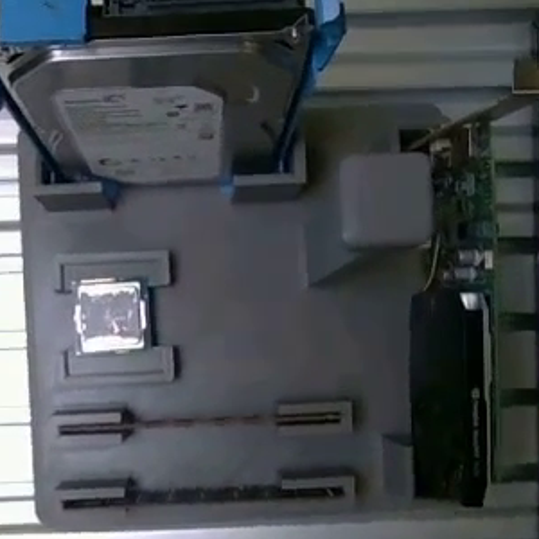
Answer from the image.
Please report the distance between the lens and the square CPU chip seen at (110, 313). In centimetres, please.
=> 34.8 cm
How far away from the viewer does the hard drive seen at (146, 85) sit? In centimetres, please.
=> 23.6 cm
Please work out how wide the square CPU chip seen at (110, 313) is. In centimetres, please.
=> 3.6 cm
